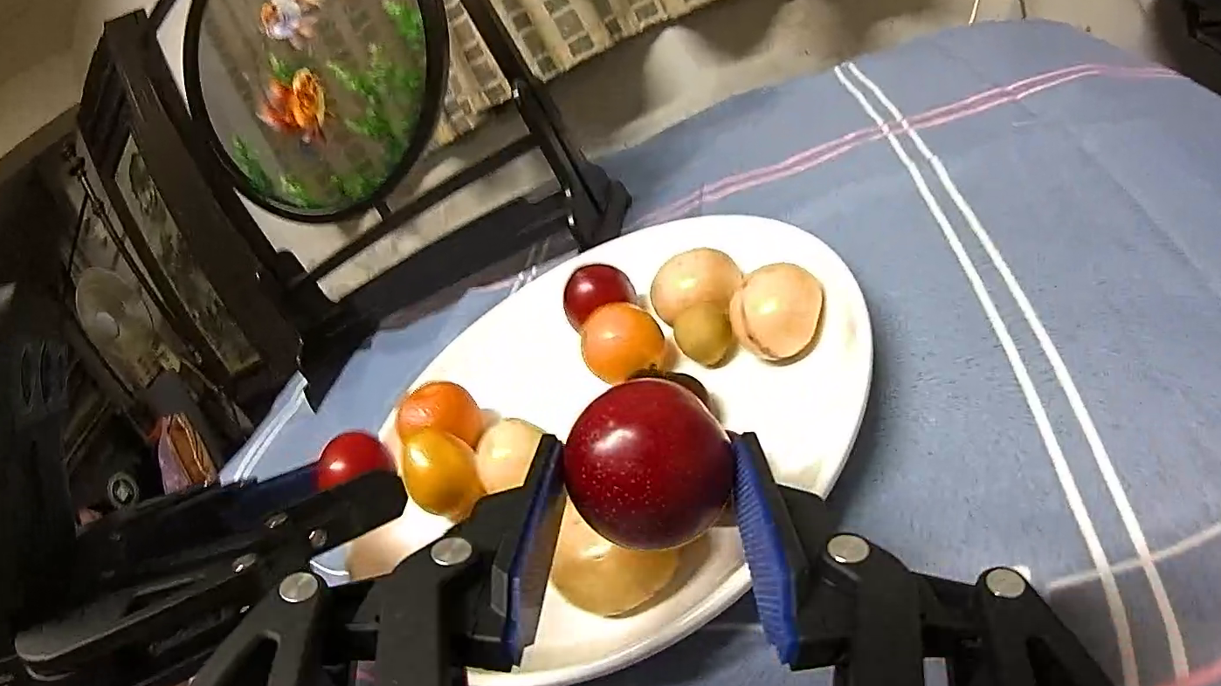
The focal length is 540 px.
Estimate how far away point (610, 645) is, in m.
0.131
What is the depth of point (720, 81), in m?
0.937
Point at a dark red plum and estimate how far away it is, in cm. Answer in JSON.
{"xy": [647, 476], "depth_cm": 10.0}
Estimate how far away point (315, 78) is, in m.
0.351
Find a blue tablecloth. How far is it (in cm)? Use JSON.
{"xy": [1097, 267], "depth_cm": 15.4}
